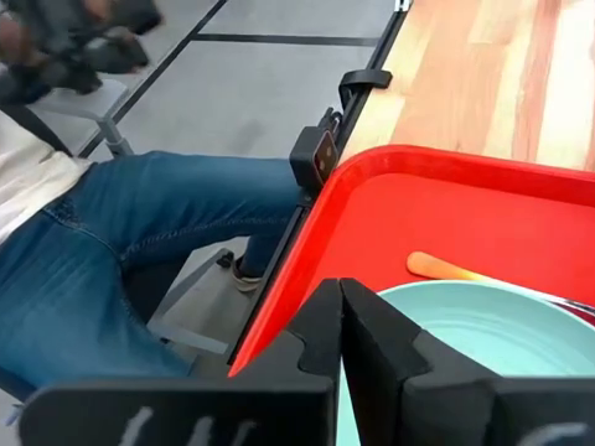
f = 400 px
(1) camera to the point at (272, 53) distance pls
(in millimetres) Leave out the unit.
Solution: 2059
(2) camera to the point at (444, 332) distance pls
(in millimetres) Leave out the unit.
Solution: 289
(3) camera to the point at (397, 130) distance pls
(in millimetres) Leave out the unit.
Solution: 428
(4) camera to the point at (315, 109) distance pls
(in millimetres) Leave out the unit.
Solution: 1711
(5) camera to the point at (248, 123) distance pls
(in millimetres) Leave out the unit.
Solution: 1772
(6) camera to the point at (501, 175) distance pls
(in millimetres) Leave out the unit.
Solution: 349
